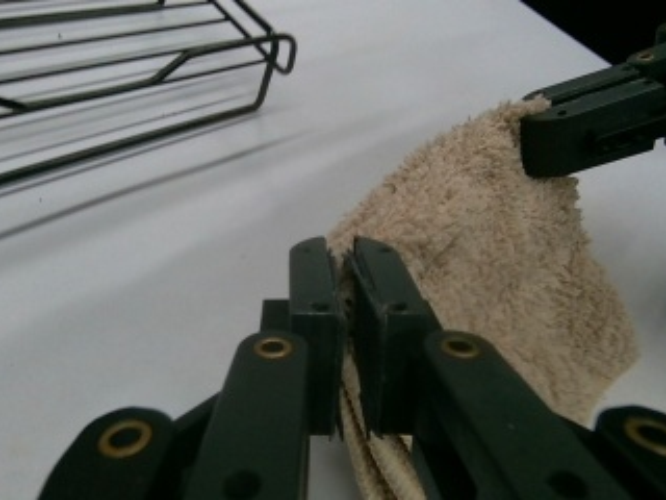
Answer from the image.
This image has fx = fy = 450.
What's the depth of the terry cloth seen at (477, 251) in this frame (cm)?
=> 14.7
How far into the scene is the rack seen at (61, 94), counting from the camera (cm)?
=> 21.1
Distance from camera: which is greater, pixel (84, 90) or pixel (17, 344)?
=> pixel (84, 90)
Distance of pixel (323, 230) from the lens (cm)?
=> 21.3
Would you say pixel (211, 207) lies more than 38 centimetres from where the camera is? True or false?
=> false
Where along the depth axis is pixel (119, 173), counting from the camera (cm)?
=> 19.5
